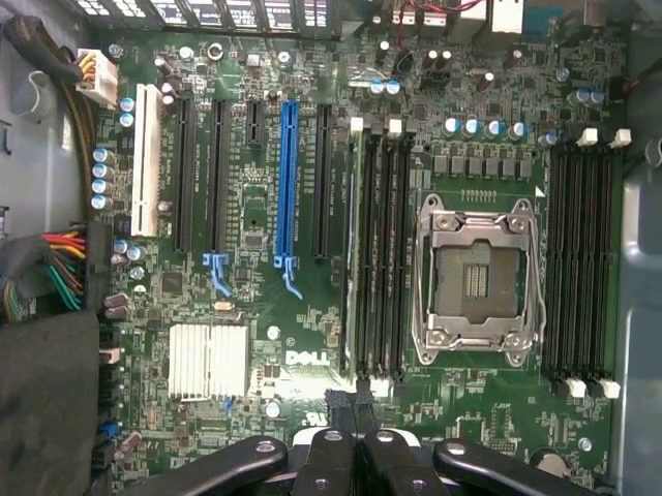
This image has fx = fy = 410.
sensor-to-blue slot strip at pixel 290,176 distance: 236 millimeters
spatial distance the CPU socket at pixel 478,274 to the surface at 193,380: 180 millimeters
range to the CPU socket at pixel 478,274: 246 millimeters
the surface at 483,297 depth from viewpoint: 247 millimeters
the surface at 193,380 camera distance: 236 millimeters
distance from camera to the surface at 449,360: 249 millimeters
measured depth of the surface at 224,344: 238 millimeters
